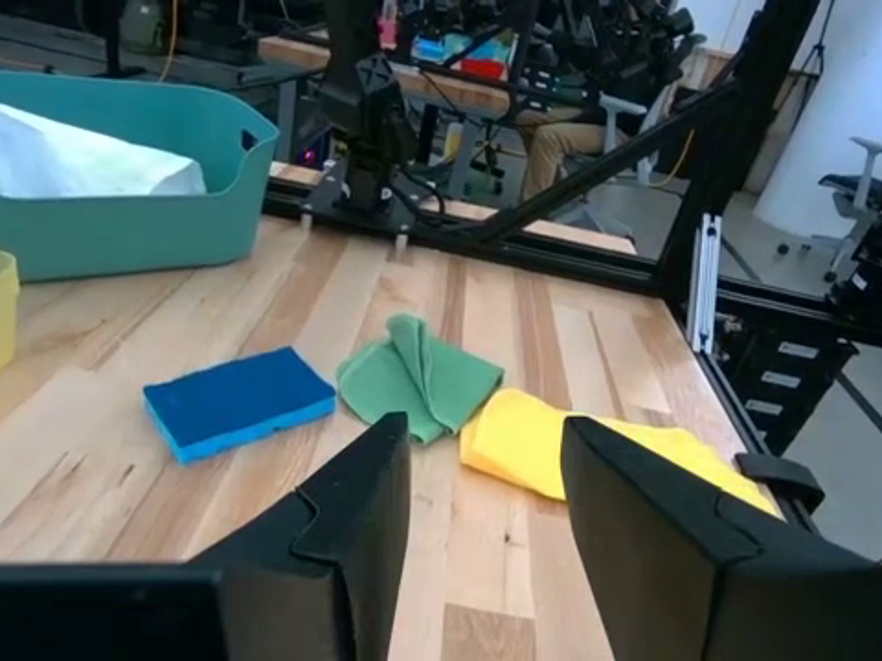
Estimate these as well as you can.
- What's the approach-axis offset to the green cloth at (408,375) from the fingertips in cm? Tell me briefly.
- About 33.3 cm, forward only.
- Looking at the image, is the green cloth at (408,375) situated on the gripper's left or right? Answer in a sentence.
- I'd say left.
- You're trying to reach the dark blue sponge at (261,393). Move left or right? Tell me briefly.
- Left, judging by the image.
- Tell me the gap between the fingertips and the yellow cloth at (511,439). Measure in cm. Tell me briefly.
- 32.3 cm, roughly.
